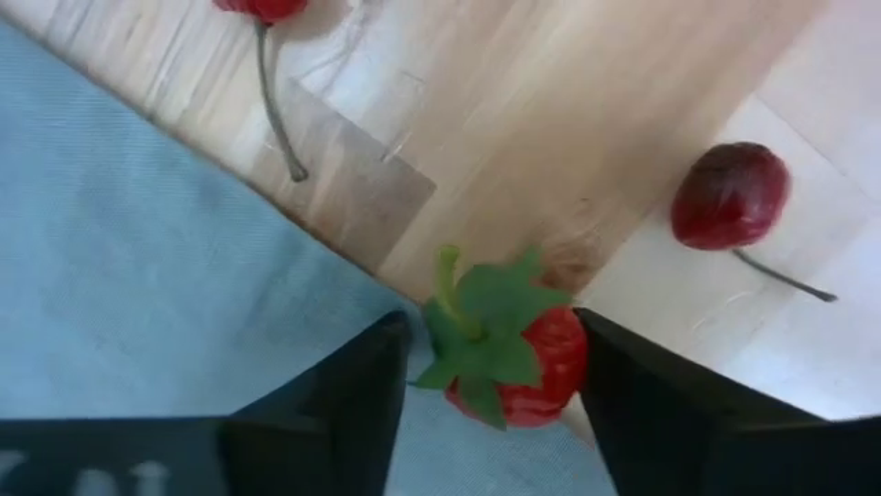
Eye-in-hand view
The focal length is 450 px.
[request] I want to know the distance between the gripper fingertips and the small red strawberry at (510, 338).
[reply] 1.8 cm
